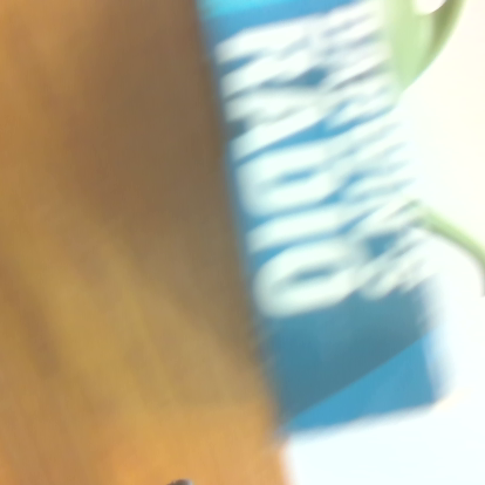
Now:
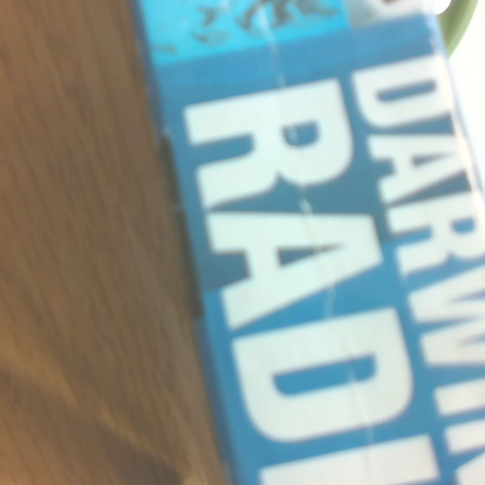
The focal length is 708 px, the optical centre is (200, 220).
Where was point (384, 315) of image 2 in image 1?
[323, 178]
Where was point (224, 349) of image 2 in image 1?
[236, 197]
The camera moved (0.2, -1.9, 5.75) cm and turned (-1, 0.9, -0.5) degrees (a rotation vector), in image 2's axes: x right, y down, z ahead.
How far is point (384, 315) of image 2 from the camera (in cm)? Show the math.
Match in image 1: (323, 178)
Lens distortion: small
Corrected for the turn = (323, 178) rotated by (1, -0.9, 0.5) degrees = (312, 167)
Disparity in y = 167 - 315 = -148 px
Pixels from centre = 167 - 220 = -53 px
Depth = (focal length * move down - pixels from centre * move ahead) / disparity = (708 * (-1.9) - (-53) * 5.75) / (-148) = (-1345.2 - (-304.75)) / (-148) = -1040.45 / (-148) = 7.0 cm
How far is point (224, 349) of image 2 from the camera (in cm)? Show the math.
Match in image 1: (236, 197)
Lens distortion: small
Corrected for the turn = (236, 197) rotated by (1, -0.9, 0.5) degrees = (225, 185)
Disparity in y = 185 - 349 = -164 px
Pixels from centre = 185 - 220 = -35 px
Depth = (focal length * move down - pixels from centre * move ahead) / disparity = (708 * (-1.9) - (-35) * 5.75) / (-164) = (-1345.2 - (-201.25)) / (-164) = -1143.95 / (-164) = 7.0 cm
